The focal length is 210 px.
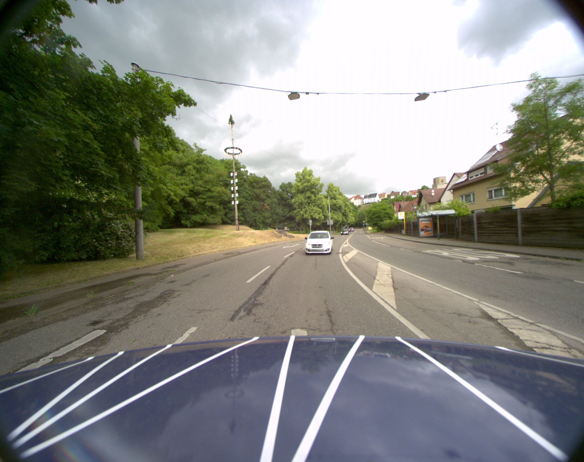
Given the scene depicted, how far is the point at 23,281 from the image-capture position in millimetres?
6970

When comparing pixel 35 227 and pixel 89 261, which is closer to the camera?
pixel 35 227

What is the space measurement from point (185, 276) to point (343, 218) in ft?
207

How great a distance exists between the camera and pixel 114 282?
710 cm

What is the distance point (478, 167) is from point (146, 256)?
119 ft

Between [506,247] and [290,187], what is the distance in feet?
194

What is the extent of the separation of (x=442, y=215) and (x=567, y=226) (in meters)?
8.99

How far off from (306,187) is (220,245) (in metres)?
29.9

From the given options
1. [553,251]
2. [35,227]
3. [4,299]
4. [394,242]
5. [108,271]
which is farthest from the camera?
[394,242]

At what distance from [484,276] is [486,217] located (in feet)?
31.2

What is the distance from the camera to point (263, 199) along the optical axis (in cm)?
6788

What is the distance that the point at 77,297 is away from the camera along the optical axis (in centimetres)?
546

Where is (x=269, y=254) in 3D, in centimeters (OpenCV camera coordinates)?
(-165, 150, 1451)

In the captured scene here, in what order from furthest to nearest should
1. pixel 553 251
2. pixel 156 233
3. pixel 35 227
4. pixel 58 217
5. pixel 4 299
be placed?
pixel 156 233 > pixel 553 251 > pixel 58 217 > pixel 35 227 > pixel 4 299

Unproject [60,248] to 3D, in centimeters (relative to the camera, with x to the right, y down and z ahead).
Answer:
(-748, 49, 660)

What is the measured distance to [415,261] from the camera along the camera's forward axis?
9961 mm

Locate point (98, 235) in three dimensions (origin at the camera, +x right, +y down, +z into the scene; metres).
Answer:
(-9.53, 0.13, 10.04)

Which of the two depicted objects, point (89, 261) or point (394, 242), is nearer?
point (89, 261)

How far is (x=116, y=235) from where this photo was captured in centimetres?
1020

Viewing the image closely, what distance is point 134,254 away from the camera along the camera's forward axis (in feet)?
34.9

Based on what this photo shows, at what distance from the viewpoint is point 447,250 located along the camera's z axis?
13.0m

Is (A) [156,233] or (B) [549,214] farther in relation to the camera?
(A) [156,233]

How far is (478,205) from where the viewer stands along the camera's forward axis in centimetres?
2636
